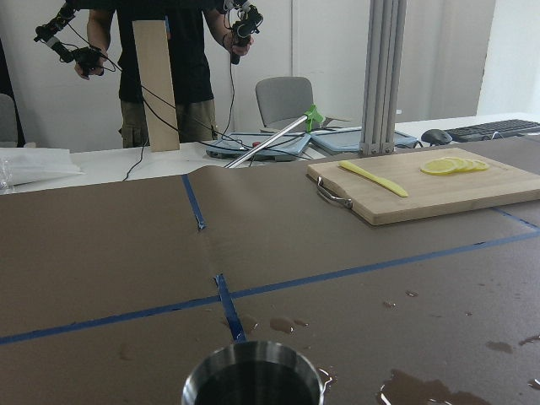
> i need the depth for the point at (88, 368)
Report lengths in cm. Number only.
29.9
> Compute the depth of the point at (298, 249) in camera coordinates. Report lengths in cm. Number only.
45.9
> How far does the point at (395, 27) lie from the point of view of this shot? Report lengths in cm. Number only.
71.5
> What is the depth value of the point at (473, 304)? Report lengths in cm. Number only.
35.9
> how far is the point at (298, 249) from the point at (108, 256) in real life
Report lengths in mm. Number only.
222
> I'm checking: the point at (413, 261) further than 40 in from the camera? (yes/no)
no
